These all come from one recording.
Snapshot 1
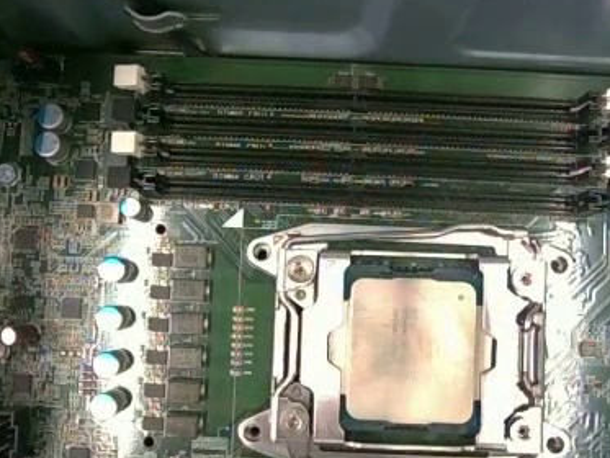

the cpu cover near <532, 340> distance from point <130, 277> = 12.5 cm
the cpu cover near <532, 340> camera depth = 19.6 cm
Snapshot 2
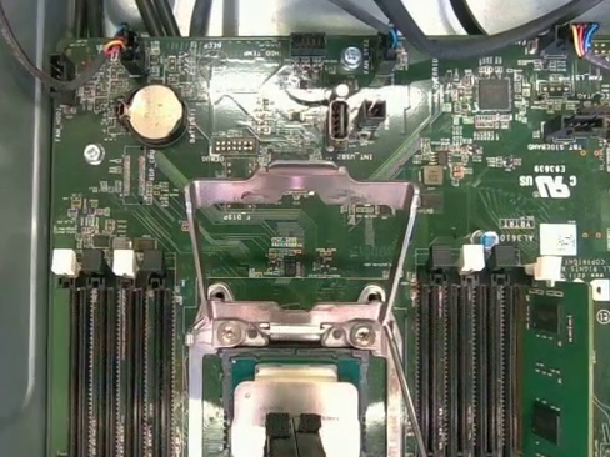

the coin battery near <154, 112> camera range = 17.4 cm
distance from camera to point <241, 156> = 18.1 cm
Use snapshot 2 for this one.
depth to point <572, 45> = 17.4 cm
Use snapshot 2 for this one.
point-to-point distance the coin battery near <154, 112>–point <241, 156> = 3.5 cm
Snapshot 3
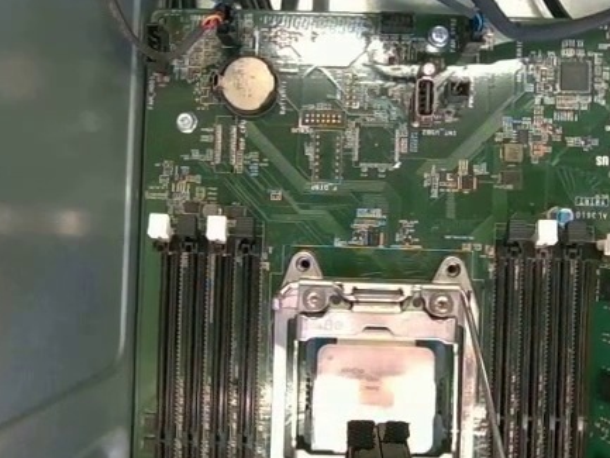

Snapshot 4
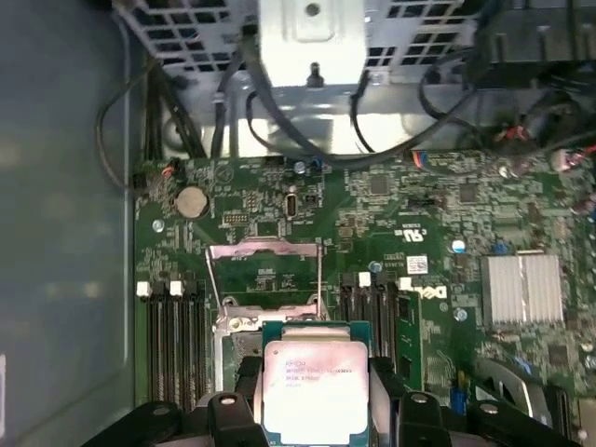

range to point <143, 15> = 19.3 cm
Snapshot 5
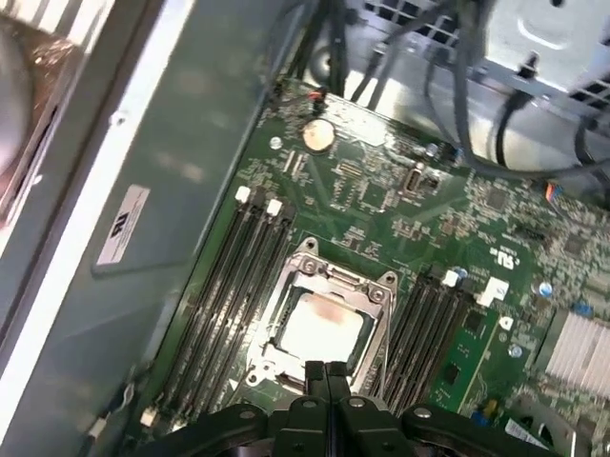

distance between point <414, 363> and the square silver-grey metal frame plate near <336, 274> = 7.7 cm
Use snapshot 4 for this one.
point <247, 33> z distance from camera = 18.8 cm
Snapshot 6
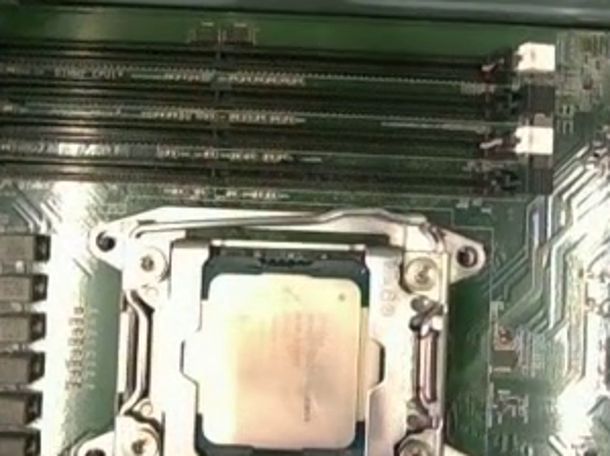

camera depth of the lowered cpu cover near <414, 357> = 20.5 cm
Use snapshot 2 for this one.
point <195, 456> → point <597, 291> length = 15.5 cm
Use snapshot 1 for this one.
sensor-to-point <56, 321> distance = 20.2 cm
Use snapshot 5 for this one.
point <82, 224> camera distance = 9.6 cm
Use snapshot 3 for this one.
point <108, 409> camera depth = 20.1 cm
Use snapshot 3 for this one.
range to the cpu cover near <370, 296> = 20.2 cm
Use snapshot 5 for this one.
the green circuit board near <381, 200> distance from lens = 24.4 cm
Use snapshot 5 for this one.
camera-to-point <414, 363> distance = 23.9 cm
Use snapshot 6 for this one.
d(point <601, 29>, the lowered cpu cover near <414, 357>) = 10.1 cm
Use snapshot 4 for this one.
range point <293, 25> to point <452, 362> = 21.5 cm
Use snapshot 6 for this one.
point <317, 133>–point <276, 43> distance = 2.6 cm
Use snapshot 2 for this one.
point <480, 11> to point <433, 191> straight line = 7.8 cm
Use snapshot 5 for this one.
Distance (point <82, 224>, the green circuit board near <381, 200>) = 18.4 cm
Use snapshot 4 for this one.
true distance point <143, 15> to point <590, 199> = 29.0 cm
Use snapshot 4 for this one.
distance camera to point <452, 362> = 23.4 cm
